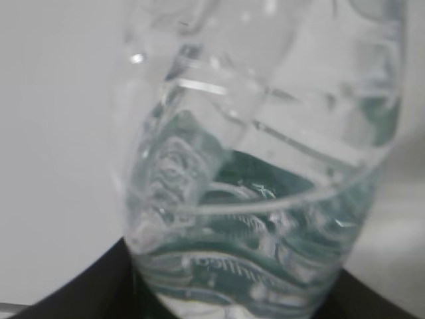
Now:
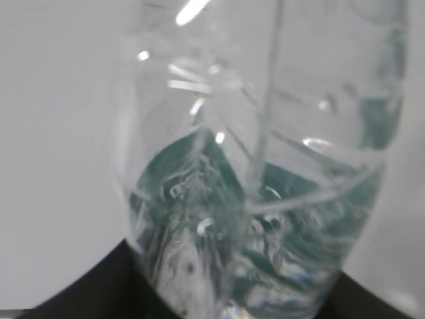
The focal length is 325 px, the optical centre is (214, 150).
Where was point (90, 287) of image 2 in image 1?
on the gripper
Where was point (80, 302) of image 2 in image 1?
on the gripper
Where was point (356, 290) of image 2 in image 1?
on the gripper
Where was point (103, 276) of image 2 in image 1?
on the gripper
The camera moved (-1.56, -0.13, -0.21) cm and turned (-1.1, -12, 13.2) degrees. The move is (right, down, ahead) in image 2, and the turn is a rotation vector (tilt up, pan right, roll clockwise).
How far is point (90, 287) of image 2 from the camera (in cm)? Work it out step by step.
Same point in image 1: it moves with the camera, so can't triangulate
Depth by eye ≈ 7.5 cm
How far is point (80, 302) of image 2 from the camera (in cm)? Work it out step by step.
Same point in image 1: it moves with the camera, so can't triangulate
Depth by eye ≈ 6.9 cm
